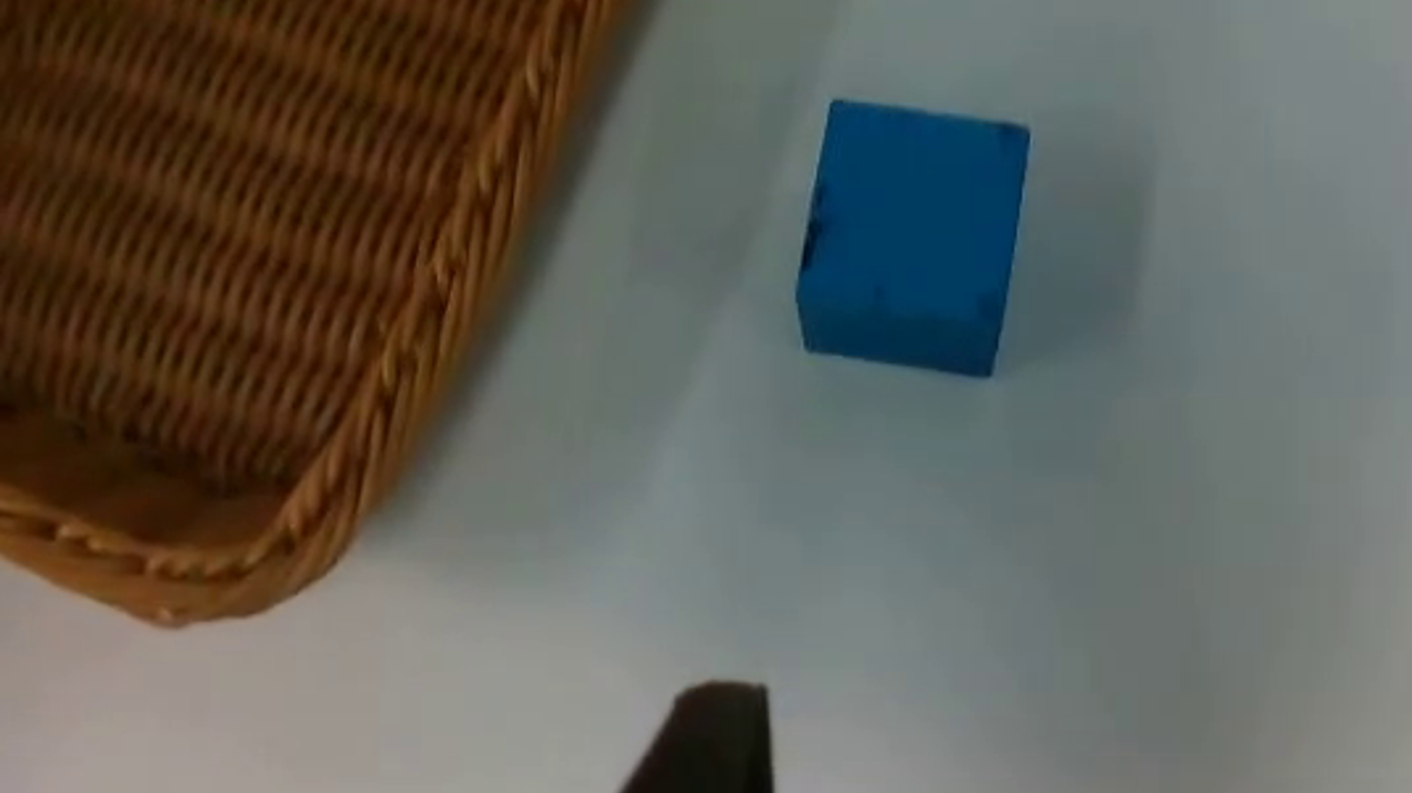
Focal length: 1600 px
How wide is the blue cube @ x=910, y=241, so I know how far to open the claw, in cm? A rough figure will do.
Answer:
5
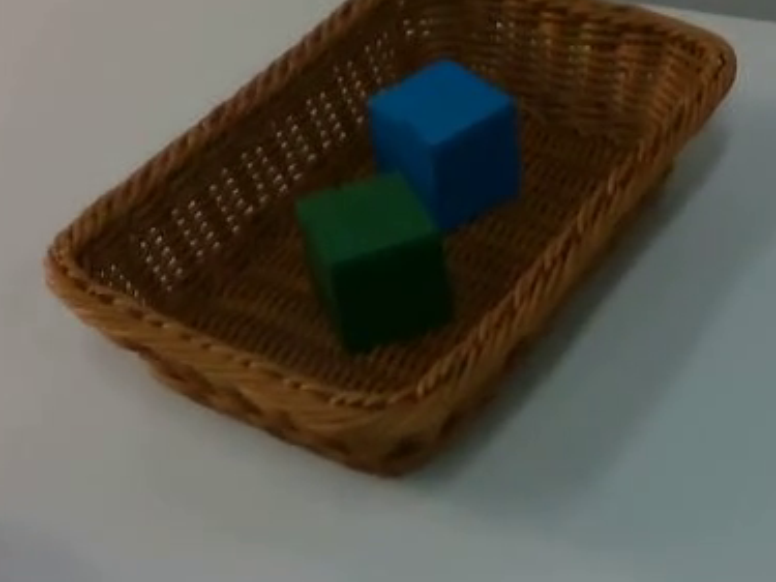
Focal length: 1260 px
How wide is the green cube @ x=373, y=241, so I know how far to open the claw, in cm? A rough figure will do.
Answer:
6
